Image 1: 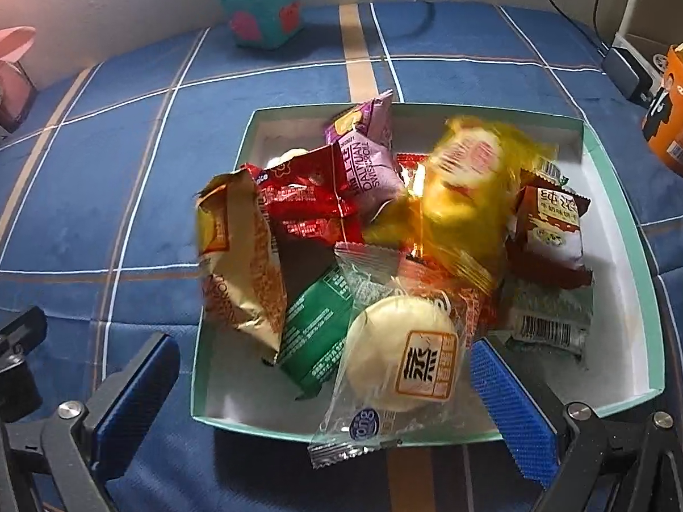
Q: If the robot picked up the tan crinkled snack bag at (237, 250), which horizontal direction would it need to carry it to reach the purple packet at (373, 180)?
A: right
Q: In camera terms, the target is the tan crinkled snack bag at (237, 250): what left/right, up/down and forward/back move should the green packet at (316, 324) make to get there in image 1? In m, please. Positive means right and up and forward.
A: [-0.039, +0.040, -0.011]
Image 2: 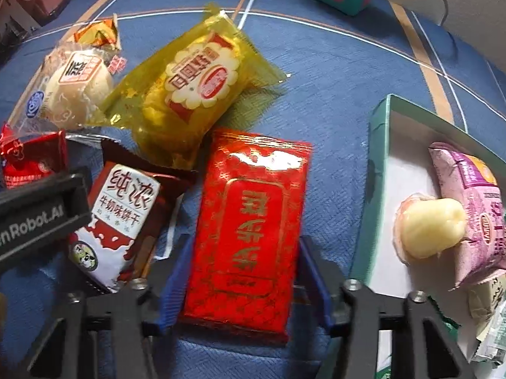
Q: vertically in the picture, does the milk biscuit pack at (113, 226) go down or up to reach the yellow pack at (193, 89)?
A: up
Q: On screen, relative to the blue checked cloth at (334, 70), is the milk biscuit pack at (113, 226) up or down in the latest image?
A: down
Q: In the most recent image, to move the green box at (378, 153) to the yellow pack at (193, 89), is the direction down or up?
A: up
